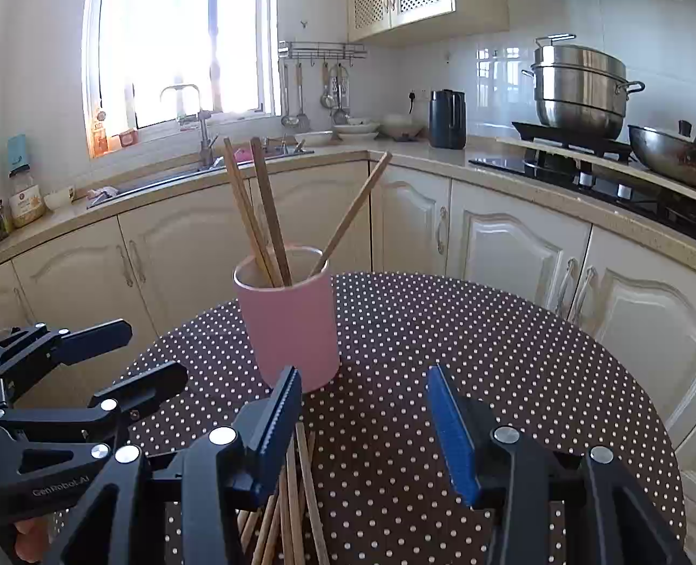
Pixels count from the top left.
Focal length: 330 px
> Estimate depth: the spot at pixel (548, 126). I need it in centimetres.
68.2
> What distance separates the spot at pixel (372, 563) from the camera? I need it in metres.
0.152
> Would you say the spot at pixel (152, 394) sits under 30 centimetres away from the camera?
yes
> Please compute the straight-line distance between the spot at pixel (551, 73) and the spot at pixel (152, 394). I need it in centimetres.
98.1
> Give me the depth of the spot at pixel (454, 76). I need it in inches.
51.6
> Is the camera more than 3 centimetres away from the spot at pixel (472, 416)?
yes
